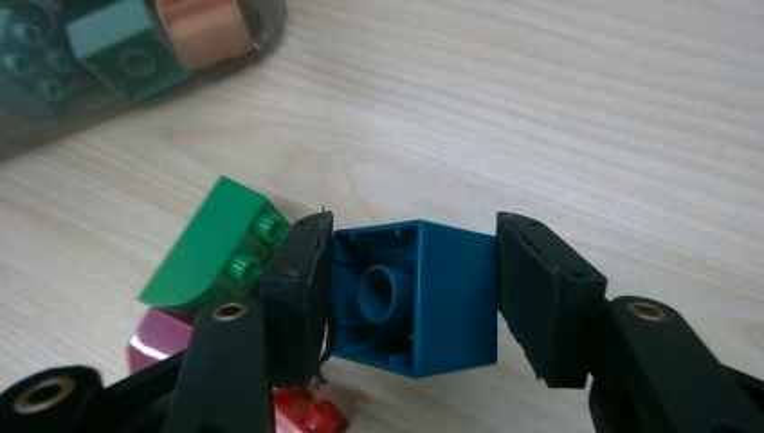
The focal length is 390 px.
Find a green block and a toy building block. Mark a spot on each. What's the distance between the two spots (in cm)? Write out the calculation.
Green block: at (231, 239), depth ≈ 12.8 cm
Toy building block: at (415, 273), depth ≈ 9.1 cm
Offset in the image plane ≈ 5.7 cm
Depth offset = 12.8 − 9.1 = 3.7 cm
Distance = √(offset in the image plane² + depth offset²) = √(5.7² + 3.7²) = 6.8 cm
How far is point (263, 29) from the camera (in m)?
0.182
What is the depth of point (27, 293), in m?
0.159
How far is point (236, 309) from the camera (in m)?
0.070
